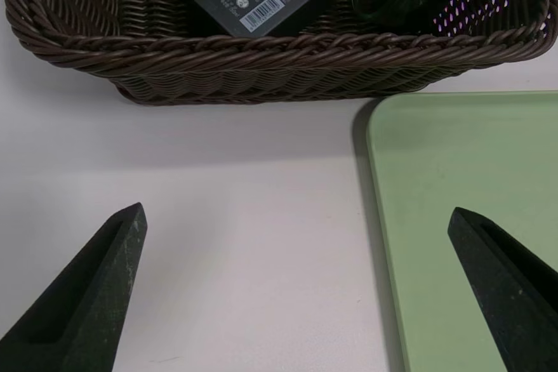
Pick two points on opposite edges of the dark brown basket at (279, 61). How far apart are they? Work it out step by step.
True size ≈ 27.0 cm
Opposite edges: (32, 52), (544, 52)
Apparent size = 544 - 32 = 512 px
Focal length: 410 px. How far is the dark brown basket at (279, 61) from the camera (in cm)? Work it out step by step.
Distance from the camera = focal length · true size / apparent size = 410 · 27.0 / 512 = 21.6 cm
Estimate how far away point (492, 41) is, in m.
0.224
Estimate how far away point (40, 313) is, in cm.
7.8
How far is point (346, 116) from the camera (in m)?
0.314
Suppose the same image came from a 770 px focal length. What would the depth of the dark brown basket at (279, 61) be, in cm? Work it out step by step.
Distance from the camera = focal length · true size / apparent size = 770 · 27.0 / 512 = 40.6 cm
